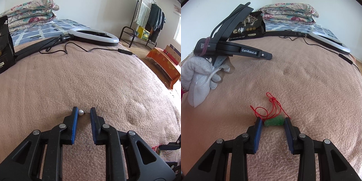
[request] Now determine: the point at (81, 144) or the white pearl earring at (81, 112), which is farther from the camera? Answer in a sentence.
[reply] Between the point at (81, 144) and the white pearl earring at (81, 112), the object deeper in the scene is the white pearl earring at (81, 112).
[request] From the camera's viewpoint, is the pink blanket at (83, 83) closer in than the point at (117, 49)?
[reply] Yes
[request] I need to know: is the point at (144, 127) over 100 millimetres from the camera?
[reply] Yes
[request] Please report the distance between the lens and the point at (123, 51). (Unit: mm) Answer in a sentence.
[reply] The depth of the point at (123, 51) is 306 millimetres.
[request] quick q: the point at (76, 52) farther from cam than the point at (93, 85)?
[reply] Yes
[request] What's the camera depth reading for the point at (112, 24)? (Unit: mm) Answer in a sentence.
[reply] The distance from the camera to the point at (112, 24) is 1387 millimetres.
[request] Between the white pearl earring at (81, 112) and the pink blanket at (83, 83), what's the distance? (Unit: mm) Answer in a sentence.
[reply] The actual distance between the white pearl earring at (81, 112) and the pink blanket at (83, 83) is close to 61 millimetres.
